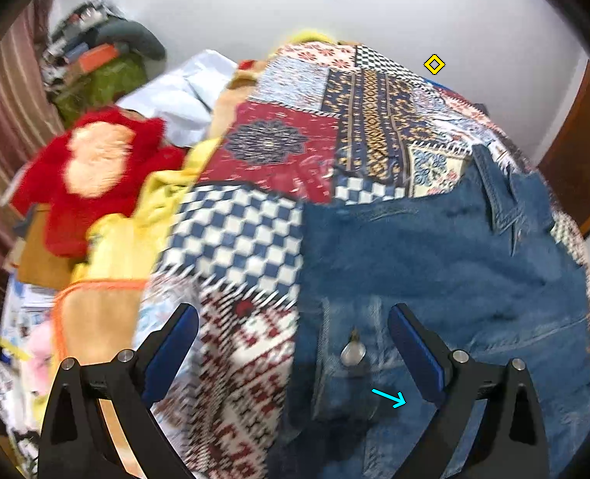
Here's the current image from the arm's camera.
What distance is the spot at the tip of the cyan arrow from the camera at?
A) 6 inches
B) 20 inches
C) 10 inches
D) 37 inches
A
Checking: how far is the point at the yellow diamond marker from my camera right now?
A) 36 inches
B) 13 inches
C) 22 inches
A
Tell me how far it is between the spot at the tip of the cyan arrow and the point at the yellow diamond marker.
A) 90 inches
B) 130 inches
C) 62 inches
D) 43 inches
C
